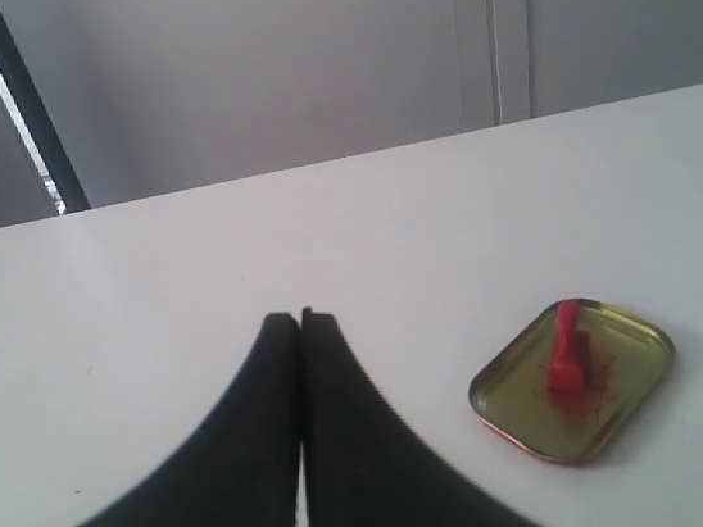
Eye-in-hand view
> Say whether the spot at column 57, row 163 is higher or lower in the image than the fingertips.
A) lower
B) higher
B) higher
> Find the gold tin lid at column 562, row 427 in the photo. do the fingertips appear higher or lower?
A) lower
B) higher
B) higher
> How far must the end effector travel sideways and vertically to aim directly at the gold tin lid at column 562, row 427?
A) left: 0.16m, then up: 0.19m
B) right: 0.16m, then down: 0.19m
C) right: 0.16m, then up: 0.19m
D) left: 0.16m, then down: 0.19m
B) right: 0.16m, then down: 0.19m
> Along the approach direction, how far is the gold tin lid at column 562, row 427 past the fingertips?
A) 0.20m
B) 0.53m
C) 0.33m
A) 0.20m
